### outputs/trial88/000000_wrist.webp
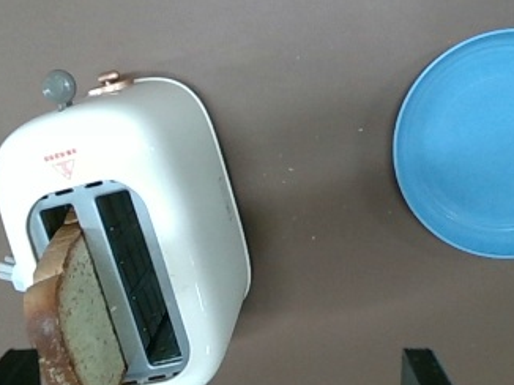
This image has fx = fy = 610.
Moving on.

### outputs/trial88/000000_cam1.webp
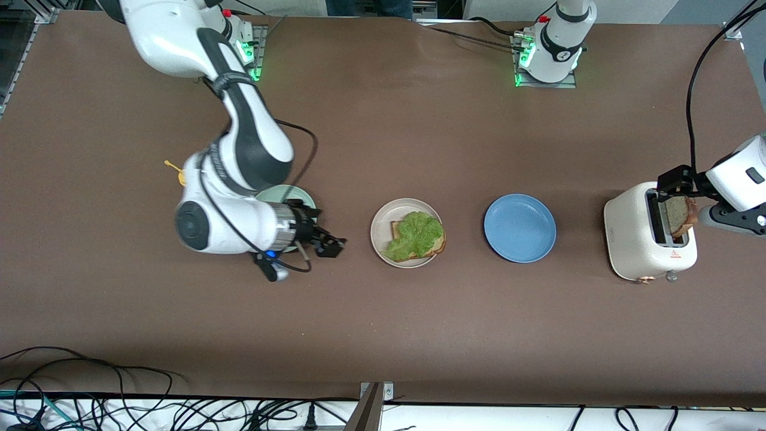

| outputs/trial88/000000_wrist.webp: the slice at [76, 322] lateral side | left |
